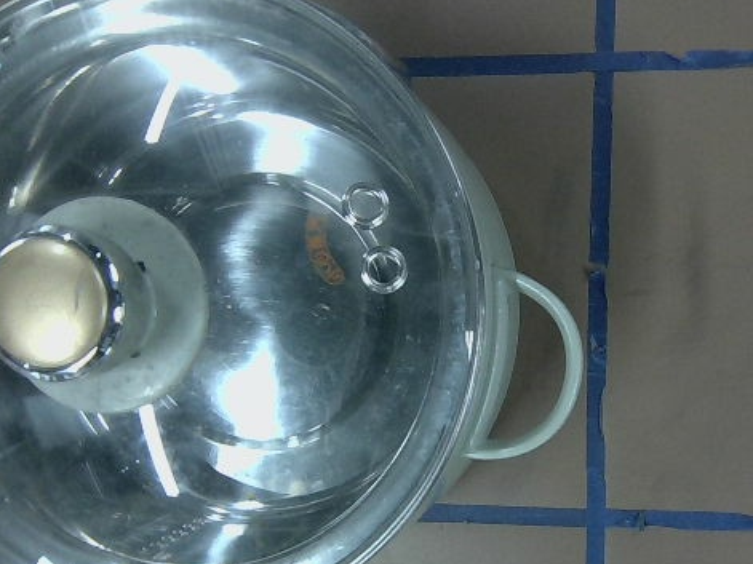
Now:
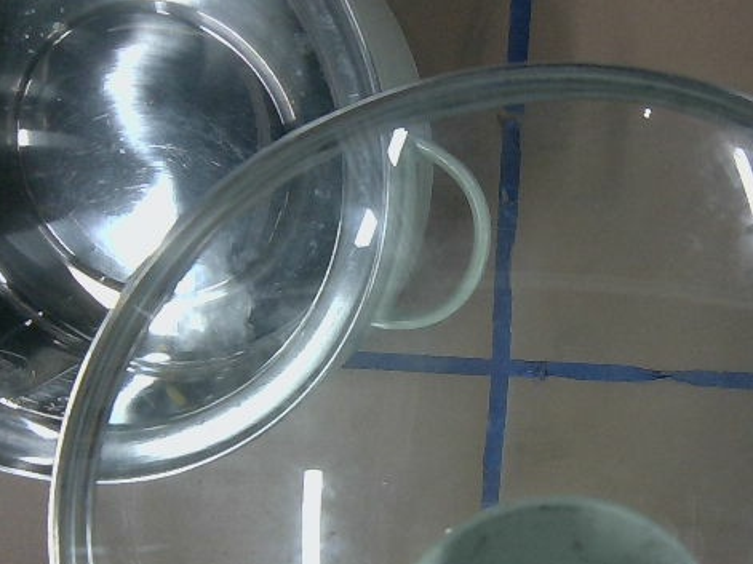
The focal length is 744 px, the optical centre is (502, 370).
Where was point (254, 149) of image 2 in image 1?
[350, 298]
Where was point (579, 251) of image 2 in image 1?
[672, 393]
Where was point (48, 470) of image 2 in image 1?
out of view
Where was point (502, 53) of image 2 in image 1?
[586, 208]
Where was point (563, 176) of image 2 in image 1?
[651, 319]
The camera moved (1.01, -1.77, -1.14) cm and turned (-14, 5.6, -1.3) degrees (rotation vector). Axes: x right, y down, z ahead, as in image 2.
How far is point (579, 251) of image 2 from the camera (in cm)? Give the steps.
In image 1: (672, 393)
Lens distortion: small
Without the rotation = (672, 393) rotated by (14, -5.6, 1.3) degrees = (601, 213)
Parallax in y = 213 - 251 = -38 px
Pixels from centre = 213 - 370 = -157 px
Depth = (focal length * move down - pixels from centre * move ahead) / parallax = (744 * (-1.77) - (-157) * (-1.14)) / (-38) = (-1316.88 - 178.98) / (-38) = -1495.86 / (-38) = 39.4 cm
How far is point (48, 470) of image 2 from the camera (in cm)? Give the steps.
In image 1: out of view, so can't triangulate
Estimated depth ~ 28.9 cm
